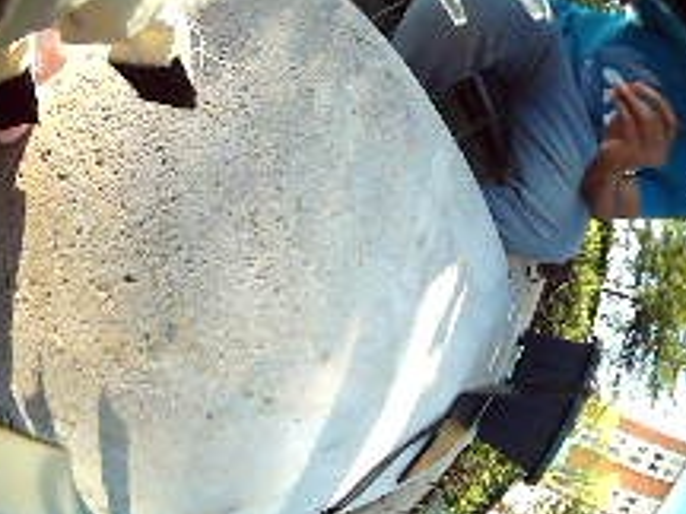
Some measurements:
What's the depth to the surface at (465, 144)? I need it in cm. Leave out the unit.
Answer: 67.1
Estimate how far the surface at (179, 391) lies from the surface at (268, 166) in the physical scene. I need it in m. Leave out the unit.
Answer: 0.144
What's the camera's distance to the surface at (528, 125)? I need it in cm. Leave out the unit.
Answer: 38.8
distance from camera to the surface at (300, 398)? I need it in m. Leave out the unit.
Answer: 0.169
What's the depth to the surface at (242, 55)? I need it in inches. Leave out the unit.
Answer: 4.0
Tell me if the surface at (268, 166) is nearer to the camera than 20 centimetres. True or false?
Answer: true
